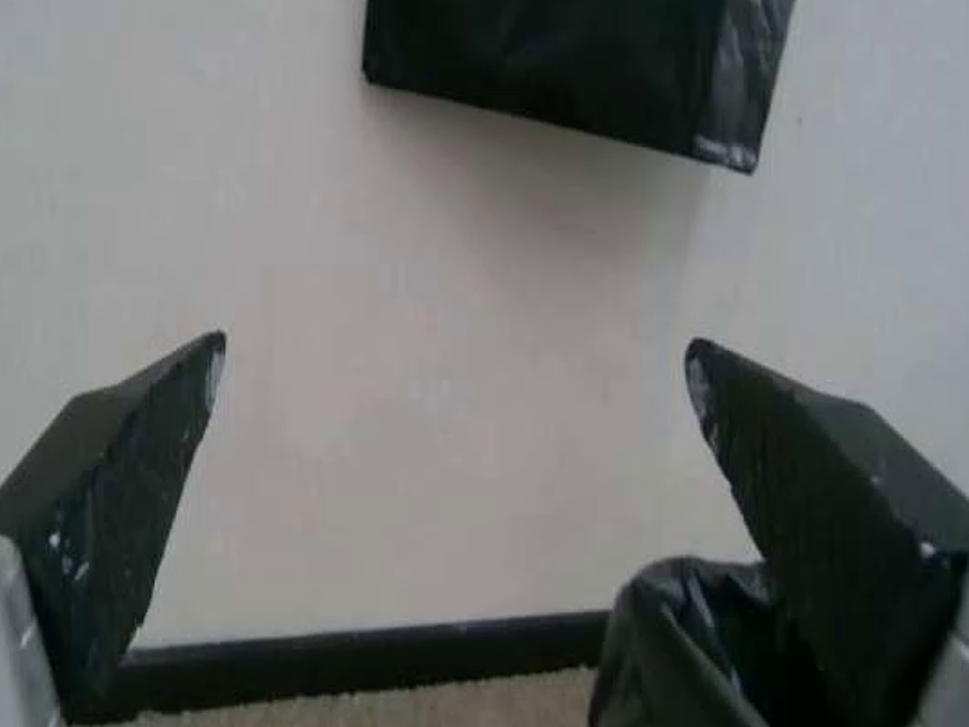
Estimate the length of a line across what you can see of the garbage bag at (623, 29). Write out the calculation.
True span ~ 28.7 cm
Edge pixels: (367, 7), (782, 43)
Span in pixels = sqrt((782 - 367)**2 + (43 - 7)**2) = 417 px
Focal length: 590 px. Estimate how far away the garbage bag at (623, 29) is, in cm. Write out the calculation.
Distance = focal length * true span / span in pixels = 590 * 28.7 / 417 = 40.6 cm
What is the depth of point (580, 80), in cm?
37.7
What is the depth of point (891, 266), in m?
0.578
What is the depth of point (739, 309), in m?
0.547
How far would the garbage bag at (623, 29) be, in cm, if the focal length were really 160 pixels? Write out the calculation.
Distance = focal length * true span / span in pixels = 160 * 28.7 / 417 = 11.0 cm
